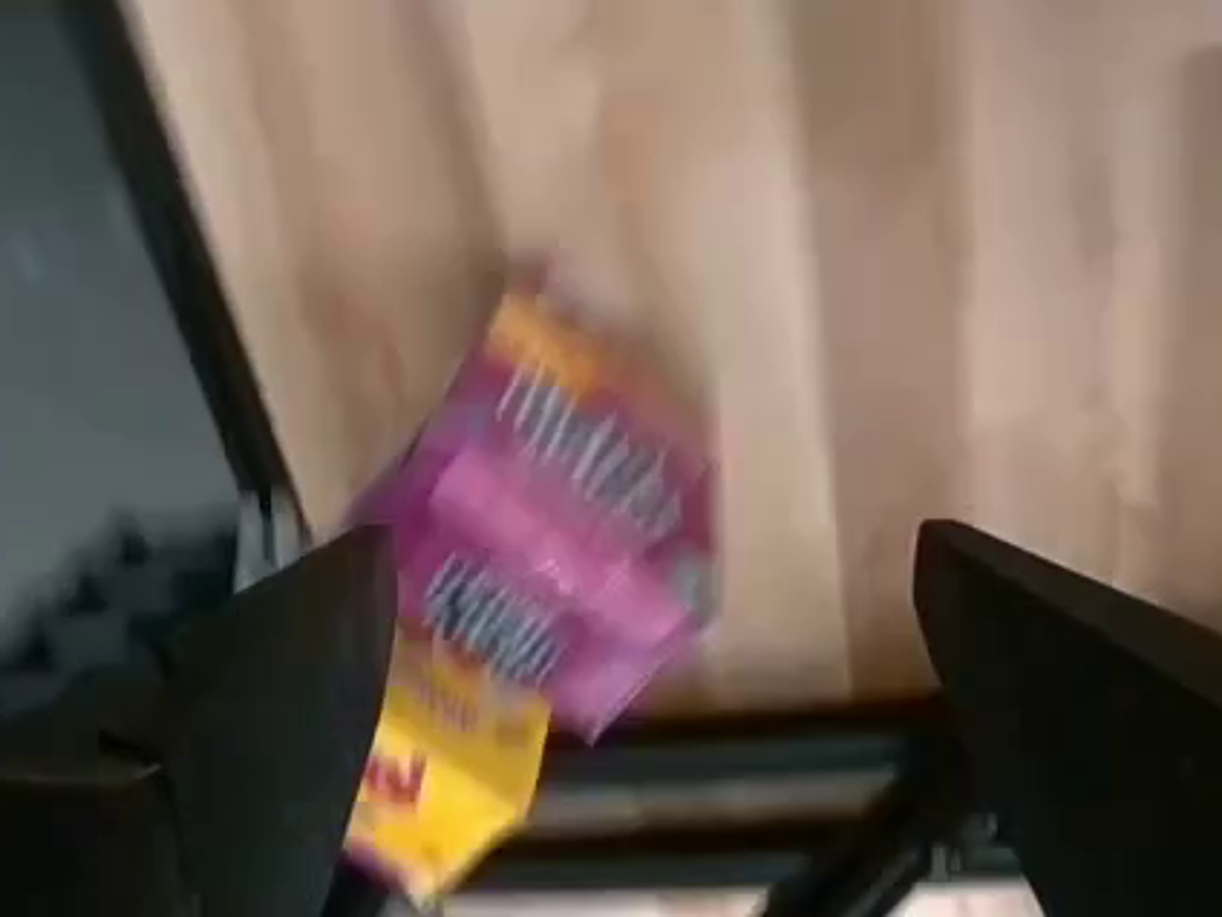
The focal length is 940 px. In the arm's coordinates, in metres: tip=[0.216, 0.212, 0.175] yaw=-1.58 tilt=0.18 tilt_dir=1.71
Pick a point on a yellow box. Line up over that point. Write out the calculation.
Yellow box: at (459, 739)
Going straight down, the gripper lands at: (727, 227)
Gap right in the image ≈ -0.049 m
Gap up in the image ≈ -0.090 m
Image right, in the arm's axes = (cos(yaw), sin(yaw)) = (cos(-1.58), sin(-1.58)) = (-0.009, -1.000)
Image up, in the arm's axes = (-sin(yaw), cos(yaw)) = (1.000, -0.009)
Move = gap right × image right + gap up × image up = -0.049 × (-0.009, -1.000) + (-0.090) × (1.000, -0.009) = (-0.090, 0.050) m
Target = tip + move = (0.216, 0.212) + (-0.090, 0.050) = (0.126, 0.262) m
Distance to move = √((-0.090)² + 0.050²) = 0.103 m
Lined up to begin with (within 0.02 m)? 0.103 ≥ 0.02, so no
